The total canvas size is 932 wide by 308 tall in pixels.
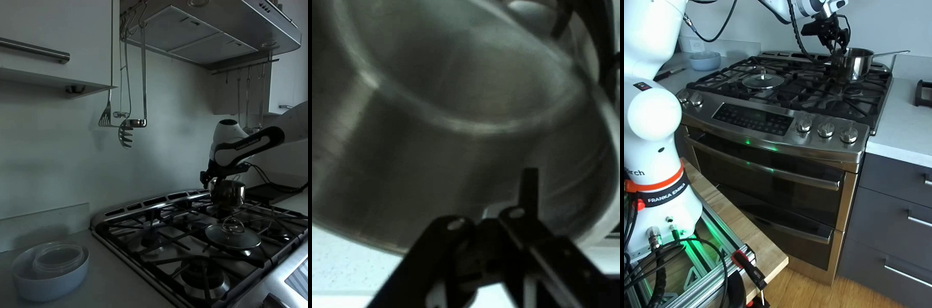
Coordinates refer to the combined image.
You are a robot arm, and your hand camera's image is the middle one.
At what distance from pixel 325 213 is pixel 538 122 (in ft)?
0.422

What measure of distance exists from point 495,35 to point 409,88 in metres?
0.067

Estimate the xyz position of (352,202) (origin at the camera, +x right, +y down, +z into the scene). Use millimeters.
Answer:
(-62, 27, 228)

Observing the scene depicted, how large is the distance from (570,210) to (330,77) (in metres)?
0.153

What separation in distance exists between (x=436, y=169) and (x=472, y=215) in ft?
0.126

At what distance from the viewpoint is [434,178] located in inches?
9.63

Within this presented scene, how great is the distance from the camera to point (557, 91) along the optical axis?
0.217 meters

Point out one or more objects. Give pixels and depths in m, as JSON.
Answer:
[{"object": "pot", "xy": [418, 163], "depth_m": 0.247}]

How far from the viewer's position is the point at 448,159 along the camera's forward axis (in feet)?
0.817

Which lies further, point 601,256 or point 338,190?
point 601,256

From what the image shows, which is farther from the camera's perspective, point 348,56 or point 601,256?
point 601,256

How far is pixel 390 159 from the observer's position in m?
0.244

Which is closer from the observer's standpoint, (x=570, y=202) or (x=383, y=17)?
(x=570, y=202)

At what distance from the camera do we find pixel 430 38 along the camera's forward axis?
229 millimetres

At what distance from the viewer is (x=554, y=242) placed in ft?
0.321

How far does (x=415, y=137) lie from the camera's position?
25.2 cm

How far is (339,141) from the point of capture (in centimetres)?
23.2

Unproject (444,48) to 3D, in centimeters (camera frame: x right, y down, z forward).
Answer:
(-1.2, -6.3, 23.2)
